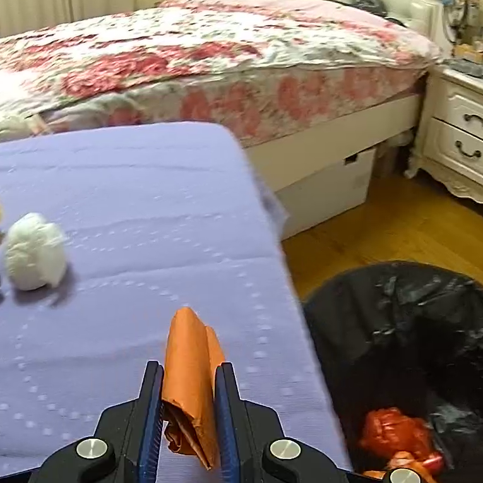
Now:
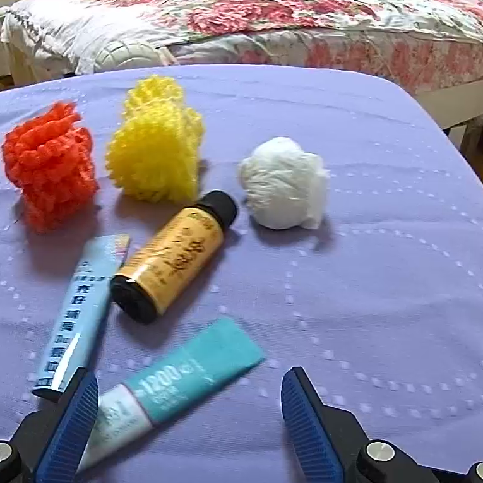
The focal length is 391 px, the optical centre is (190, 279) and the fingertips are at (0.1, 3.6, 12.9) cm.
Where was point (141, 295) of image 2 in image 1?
out of view
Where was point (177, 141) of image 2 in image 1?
out of view
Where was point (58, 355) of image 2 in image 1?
out of view
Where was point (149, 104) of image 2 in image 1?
out of view
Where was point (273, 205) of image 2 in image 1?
[17, 272]
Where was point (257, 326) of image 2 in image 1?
out of view
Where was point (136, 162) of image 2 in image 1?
out of view
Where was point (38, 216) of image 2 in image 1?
out of view
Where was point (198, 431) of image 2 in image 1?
out of view
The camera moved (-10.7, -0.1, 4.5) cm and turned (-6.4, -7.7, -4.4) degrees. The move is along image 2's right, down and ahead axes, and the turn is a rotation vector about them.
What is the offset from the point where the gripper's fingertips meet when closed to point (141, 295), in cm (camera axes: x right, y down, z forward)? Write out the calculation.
In image 1: out of view, so can't triangulate
Depth ≈ 14.3 cm
Right of the camera = (x - centre x) · depth / focal length = (141 - 190) · 14.3 / 391 = -1.8 cm
Down from the camera = (y - centre y) · depth / focal length = (295 - 279) · 14.3 / 391 = 0.6 cm
From the fingertips = (right, down, depth) - fingertips = (-1.8, 0.6, 14.3) - (0.1, 3.6, 12.9) = (-1.9, -3.0, 1.4) cm
Would closing now pinch that exact spot? no
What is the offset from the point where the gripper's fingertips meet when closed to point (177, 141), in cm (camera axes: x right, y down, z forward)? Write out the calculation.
In image 1: out of view, so can't triangulate
Depth ≈ 17.7 cm
Right of the camera ≈ -0.7 cm
Down from the camera ≈ -6.6 cm
From the fingertips = (right, down, depth) - fingertips = (-0.7, -6.6, 17.7) - (0.1, 3.6, 12.9) = (-0.8, -10.2, 4.8) cm
Would closing now pinch that exact spot? no
